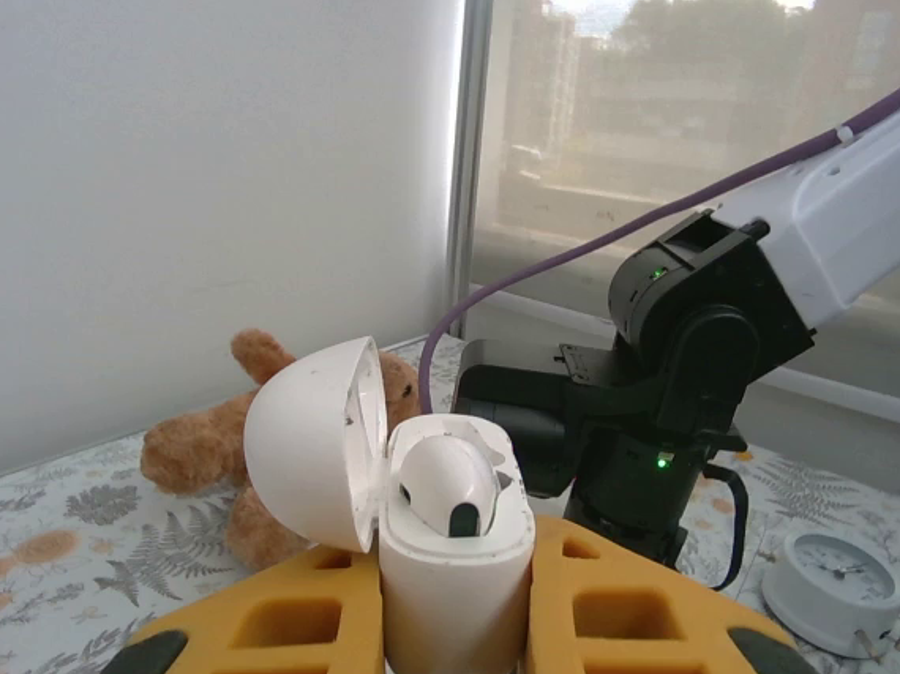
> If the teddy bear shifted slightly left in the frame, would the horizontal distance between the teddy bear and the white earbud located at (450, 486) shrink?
no
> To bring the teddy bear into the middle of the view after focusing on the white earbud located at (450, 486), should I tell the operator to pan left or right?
left
